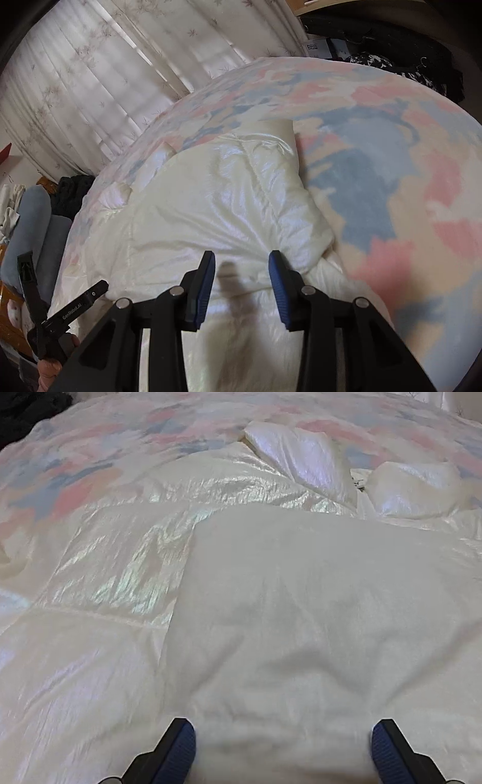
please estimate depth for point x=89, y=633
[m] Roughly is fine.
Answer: roughly 0.15 meters
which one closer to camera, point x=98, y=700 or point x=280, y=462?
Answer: point x=98, y=700
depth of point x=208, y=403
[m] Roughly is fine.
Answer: roughly 0.59 meters
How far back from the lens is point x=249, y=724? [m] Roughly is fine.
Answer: roughly 0.11 meters
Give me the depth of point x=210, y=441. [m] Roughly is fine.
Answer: roughly 0.41 meters
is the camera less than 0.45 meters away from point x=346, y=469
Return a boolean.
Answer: true
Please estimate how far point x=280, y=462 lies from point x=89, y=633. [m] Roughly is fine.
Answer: roughly 0.18 meters
